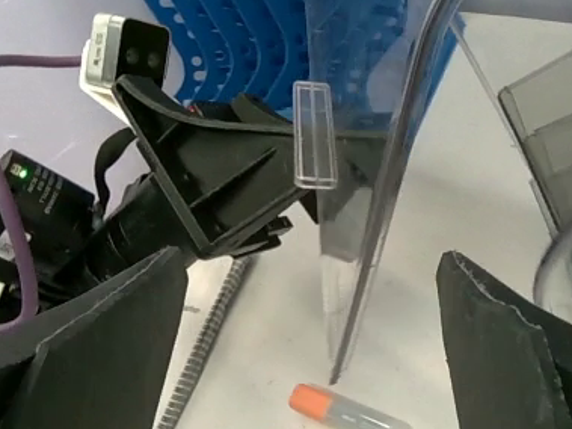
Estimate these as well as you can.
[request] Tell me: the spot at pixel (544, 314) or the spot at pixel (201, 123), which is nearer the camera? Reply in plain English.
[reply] Pretty sure it's the spot at pixel (544, 314).
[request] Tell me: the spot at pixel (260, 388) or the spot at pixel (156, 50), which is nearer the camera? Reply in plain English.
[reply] Pretty sure it's the spot at pixel (156, 50).
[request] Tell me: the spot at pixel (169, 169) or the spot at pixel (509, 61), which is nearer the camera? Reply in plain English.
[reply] Pretty sure it's the spot at pixel (169, 169).
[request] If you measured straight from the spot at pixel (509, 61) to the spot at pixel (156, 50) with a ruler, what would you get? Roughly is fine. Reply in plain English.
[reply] The distance is about 17 inches.
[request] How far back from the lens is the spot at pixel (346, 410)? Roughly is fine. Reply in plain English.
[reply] It's about 20 inches away.
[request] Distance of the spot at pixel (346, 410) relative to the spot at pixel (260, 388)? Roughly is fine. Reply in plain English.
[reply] I'd say 4 inches.
